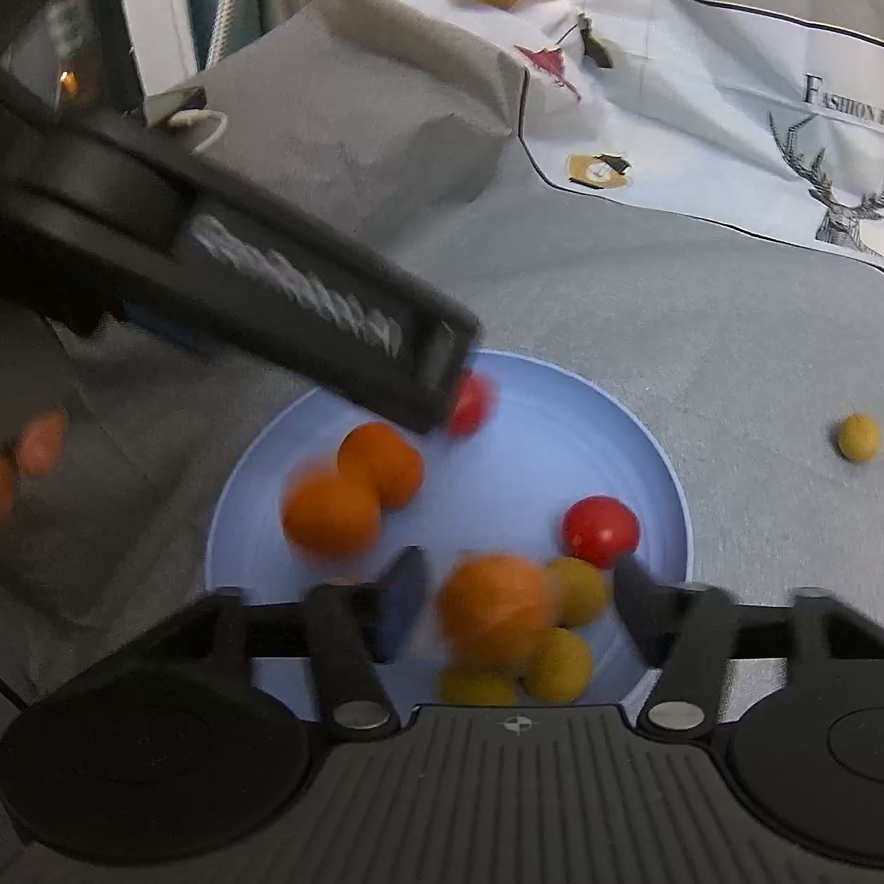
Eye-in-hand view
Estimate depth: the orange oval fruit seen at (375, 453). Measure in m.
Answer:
0.210 metres
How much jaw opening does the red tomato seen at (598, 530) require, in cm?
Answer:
3.1 centimetres
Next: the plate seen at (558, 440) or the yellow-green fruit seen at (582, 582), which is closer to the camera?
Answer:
The yellow-green fruit
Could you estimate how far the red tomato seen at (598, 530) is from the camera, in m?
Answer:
0.198 metres
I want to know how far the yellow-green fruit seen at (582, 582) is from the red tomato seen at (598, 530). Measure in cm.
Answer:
2.2 centimetres
